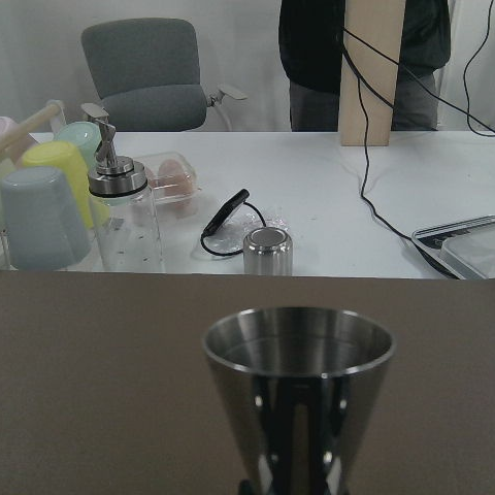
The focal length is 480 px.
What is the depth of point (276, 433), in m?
0.161
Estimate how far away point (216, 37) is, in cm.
205.1
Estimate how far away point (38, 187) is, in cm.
42.4
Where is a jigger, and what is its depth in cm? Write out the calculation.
Position in the image: (293, 428)
Edges: (222, 401), (374, 401)
Span in pixels = 374 - 222 = 152 px
Actual span ~ 5.5 cm
Distance = focal length * actual span / span in pixels = 480 * 5.5 / 152 = 17.4 cm
